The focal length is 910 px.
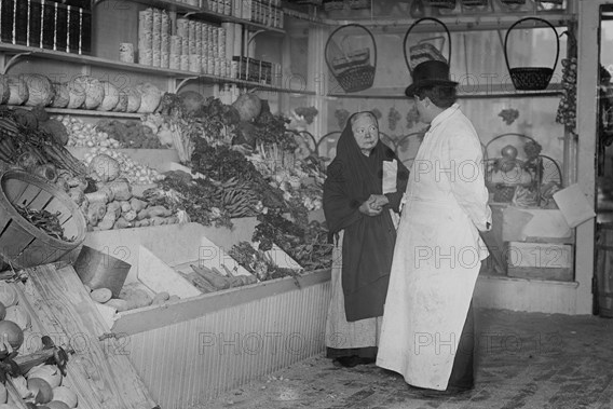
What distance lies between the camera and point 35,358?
416 centimetres

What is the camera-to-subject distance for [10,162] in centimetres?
541

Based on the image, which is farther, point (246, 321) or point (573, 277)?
point (573, 277)

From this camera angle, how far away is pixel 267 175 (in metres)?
7.87

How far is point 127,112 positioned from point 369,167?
2.04 metres

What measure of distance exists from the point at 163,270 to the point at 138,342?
2.76 feet

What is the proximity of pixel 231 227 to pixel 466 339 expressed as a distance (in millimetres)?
1959

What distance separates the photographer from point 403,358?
5806 mm

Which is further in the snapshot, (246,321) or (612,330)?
(612,330)

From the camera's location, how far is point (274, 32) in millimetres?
9672

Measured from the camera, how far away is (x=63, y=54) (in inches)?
242

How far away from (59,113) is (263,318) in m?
2.10

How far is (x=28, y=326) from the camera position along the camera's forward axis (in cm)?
436

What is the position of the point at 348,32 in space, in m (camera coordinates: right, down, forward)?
(0.48, -1.96, 10.40)

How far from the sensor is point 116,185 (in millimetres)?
6036

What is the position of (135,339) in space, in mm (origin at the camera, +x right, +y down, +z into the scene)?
(-909, 717, 4832)

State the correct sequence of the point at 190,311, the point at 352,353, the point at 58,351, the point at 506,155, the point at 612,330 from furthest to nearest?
the point at 506,155, the point at 612,330, the point at 352,353, the point at 190,311, the point at 58,351

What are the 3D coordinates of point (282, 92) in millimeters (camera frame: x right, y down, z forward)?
(-265, -1225, 9917)

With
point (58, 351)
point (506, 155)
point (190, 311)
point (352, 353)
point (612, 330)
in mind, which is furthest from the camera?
point (506, 155)

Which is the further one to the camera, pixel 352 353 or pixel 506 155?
pixel 506 155

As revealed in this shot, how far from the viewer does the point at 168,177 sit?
6630 millimetres

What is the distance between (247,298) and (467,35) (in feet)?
18.1

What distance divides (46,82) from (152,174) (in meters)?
1.01
